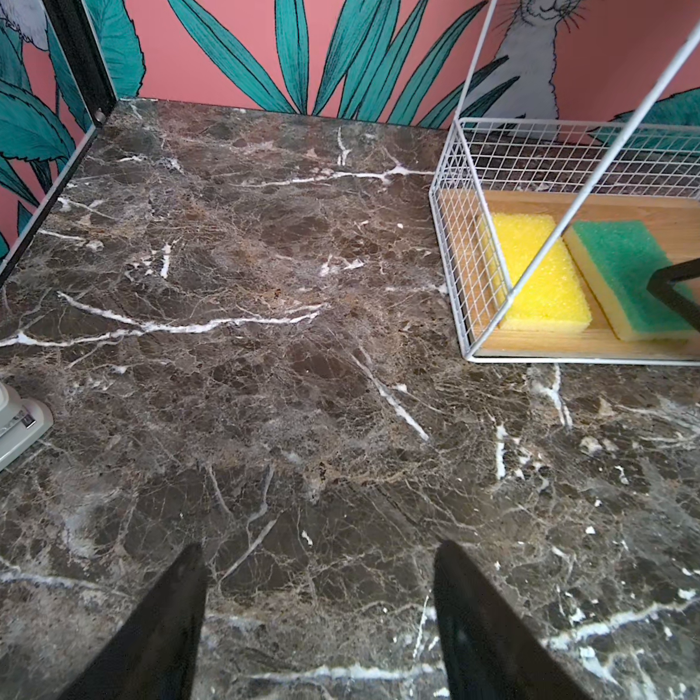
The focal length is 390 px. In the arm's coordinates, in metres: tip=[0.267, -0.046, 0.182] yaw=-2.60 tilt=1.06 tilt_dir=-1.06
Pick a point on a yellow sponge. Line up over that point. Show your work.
Yellow sponge: at (552, 307)
Where the gripper would land: (295, 601)
Gap right in the picture: about 0.202 m
Gap up in the picture: about 0.187 m
Picture right, in the arm's axes = (cos(yaw), sin(yaw)) = (cos(-2.60), sin(-2.60)) = (-0.857, -0.516)
Picture up, in the arm's axes = (-sin(yaw), cos(yaw)) = (0.516, -0.857)
Move = gap right * picture right + gap up * picture up = 0.202 * (-0.857, -0.516) + 0.187 * (0.516, -0.857) = (-0.077, -0.264) m
New position = tip + move = (0.267, -0.046) + (-0.077, -0.264) = (0.190, -0.310) m
Length of the move = sqrt((-0.077)^2 + (-0.264)^2) = 0.275 m
Lined up before the move (within 0.02 m)? 0.275 >= 0.02, so no
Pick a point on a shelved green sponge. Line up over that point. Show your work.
Shelved green sponge: at (618, 254)
Where the gripper would land: (295, 601)
Gap right in the picture: about 0.282 m
Gap up in the picture: about 0.244 m
Picture right, in the arm's axes = (cos(yaw), sin(yaw)) = (cos(-2.60), sin(-2.60)) = (-0.857, -0.516)
Picture up, in the arm's axes = (-sin(yaw), cos(yaw)) = (0.516, -0.857)
Move = gap right * picture right + gap up * picture up = 0.282 * (-0.857, -0.516) + 0.244 * (0.516, -0.857) = (-0.116, -0.355) m
New position = tip + move = (0.267, -0.046) + (-0.116, -0.355) = (0.151, -0.401) m
Length of the move = sqrt((-0.116)^2 + (-0.355)^2) = 0.373 m
Lined up before the move (within 0.02 m)? 0.373 >= 0.02, so no
